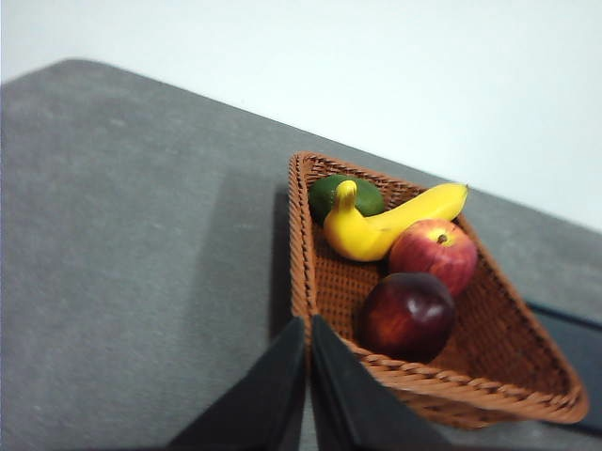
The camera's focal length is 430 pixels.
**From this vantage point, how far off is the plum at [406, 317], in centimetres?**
27.8

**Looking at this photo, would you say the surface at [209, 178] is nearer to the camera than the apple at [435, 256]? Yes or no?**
No

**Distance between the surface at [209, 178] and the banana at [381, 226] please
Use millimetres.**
196

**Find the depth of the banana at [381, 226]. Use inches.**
15.2

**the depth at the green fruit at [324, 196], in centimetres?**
41.2

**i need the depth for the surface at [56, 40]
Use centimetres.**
63.2

